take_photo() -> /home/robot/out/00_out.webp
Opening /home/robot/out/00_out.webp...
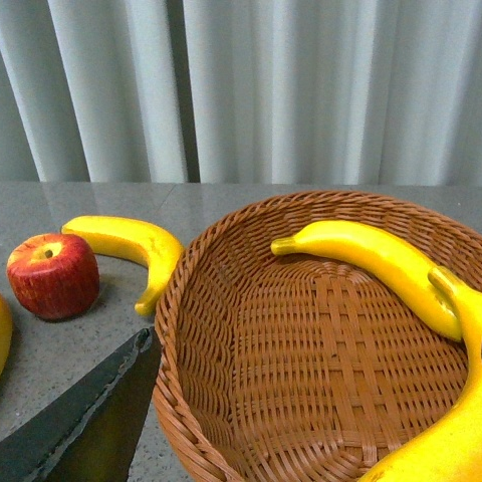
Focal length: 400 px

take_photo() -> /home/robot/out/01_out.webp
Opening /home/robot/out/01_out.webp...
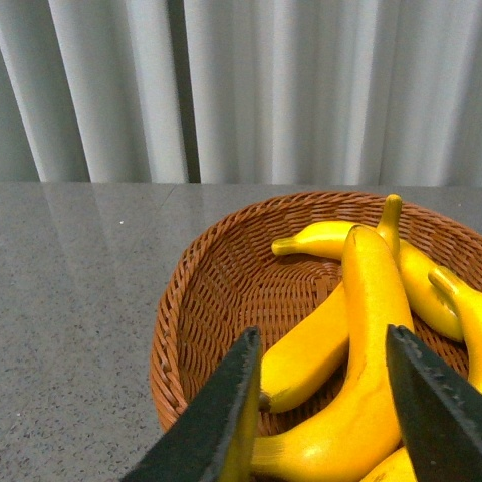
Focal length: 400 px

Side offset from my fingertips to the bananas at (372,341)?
right 0.047 meters
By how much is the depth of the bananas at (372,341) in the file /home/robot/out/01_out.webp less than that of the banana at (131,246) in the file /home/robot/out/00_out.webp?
0.169 meters
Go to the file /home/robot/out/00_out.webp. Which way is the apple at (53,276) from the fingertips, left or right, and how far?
left 0.187 meters
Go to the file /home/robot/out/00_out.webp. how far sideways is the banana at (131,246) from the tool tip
left 0.154 meters
